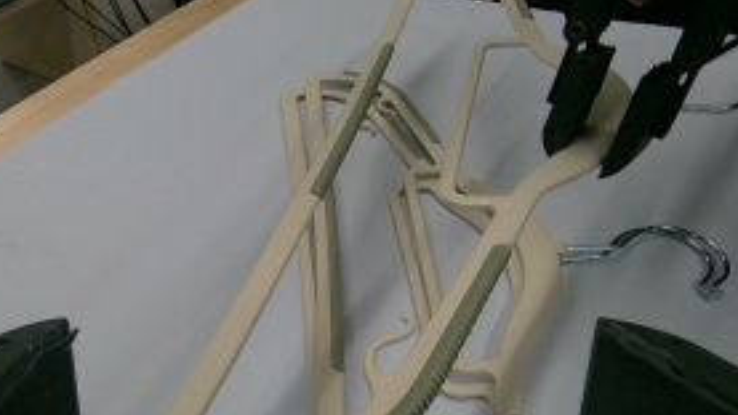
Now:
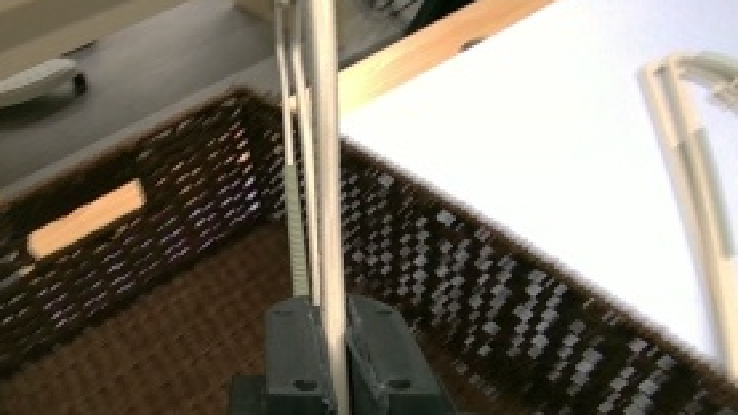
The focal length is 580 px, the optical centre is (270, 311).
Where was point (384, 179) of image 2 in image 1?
out of view
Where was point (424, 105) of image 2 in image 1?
[12, 181]
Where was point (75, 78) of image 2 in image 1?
out of view
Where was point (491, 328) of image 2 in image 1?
out of view
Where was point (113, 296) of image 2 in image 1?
out of view
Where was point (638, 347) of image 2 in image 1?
out of view
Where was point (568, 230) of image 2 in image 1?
[145, 348]
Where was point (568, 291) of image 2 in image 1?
out of view
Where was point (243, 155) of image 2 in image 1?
out of view
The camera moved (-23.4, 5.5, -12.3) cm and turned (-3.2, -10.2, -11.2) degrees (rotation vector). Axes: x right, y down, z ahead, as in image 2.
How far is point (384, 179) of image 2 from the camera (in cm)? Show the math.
Match in image 1: out of view, so can't triangulate
Estimated depth ≈ 32.0 cm
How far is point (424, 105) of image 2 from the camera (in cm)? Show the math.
Match in image 1: (12, 181)
Lens distortion: small
With the camera's turn undone = (12, 181) rotated by (3.2, 10.2, 11.2) degrees = (155, 119)
Shift in x = 155 − 424 = -269 px
Pixels from centre = 155 − 270 = -115 px
Depth = (focal length × move right − pixels from centre × move ahead) / shift = (580 × (-23.4) − (-115) × (-12.3)) / (-269) = (-13572 − 1414.5) / (-269) = -14986.5 / (-269) = 55.7 cm
